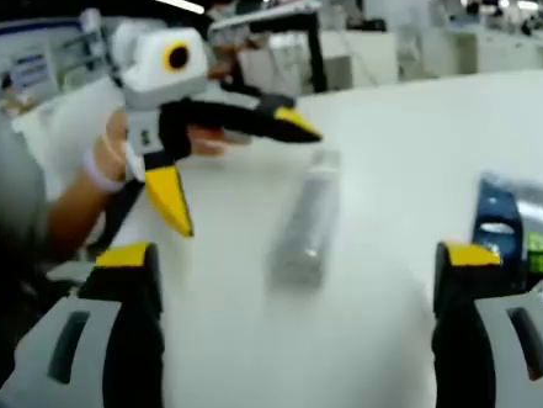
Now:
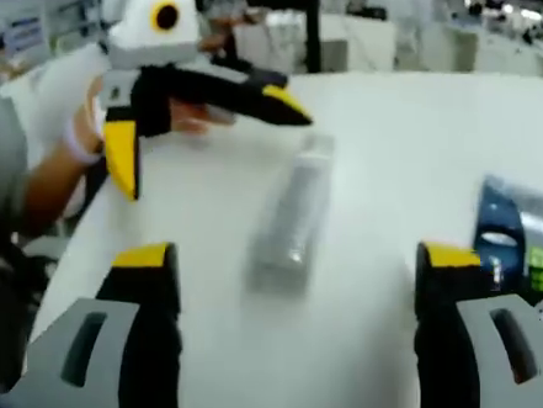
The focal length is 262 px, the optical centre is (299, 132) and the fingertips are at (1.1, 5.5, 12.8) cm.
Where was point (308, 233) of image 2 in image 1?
[320, 238]
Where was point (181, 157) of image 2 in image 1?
[202, 178]
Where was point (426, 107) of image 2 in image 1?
[426, 116]
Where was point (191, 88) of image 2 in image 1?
[207, 115]
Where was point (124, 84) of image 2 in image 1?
[151, 127]
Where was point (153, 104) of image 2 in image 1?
[173, 134]
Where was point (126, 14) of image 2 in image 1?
[138, 57]
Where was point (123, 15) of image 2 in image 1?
[135, 58]
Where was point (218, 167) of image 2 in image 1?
[236, 185]
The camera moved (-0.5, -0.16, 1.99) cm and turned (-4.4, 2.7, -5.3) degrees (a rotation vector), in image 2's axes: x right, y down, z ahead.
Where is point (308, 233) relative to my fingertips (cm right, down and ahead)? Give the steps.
Same point in image 1: (320, 238)
Lens distortion: too large to triangulate
Estimated depth ~ 13.2 cm
Right of the camera ~ 0.5 cm
Down from the camera ~ 5.4 cm
From the fingertips = (right, down, depth) - fingertips = (0.5, 5.4, 13.2) - (1.1, 5.5, 12.8) = (-0.6, -0.1, 0.4) cm
Would the fingertips close on that exact spot? yes
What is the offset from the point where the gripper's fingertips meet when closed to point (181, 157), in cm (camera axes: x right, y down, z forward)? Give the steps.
Same point in image 1: (202, 178)
Lens distortion: small
With the camera's turn undone = (202, 178) rotated by (4.4, -2.7, 5.3) degrees = (186, 148)
Disparity in y = 148 - 157 = -9 px, too small to triangulate
Estimated depth ~ 23.6 cm
Right of the camera ~ -11.4 cm
Down from the camera ~ 2.4 cm
From the fingertips = (right, down, depth) - fingertips = (-11.4, 2.4, 23.6) - (1.1, 5.5, 12.8) = (-12.5, -3.1, 10.8) cm
Would the fingertips close on that exact spot? no
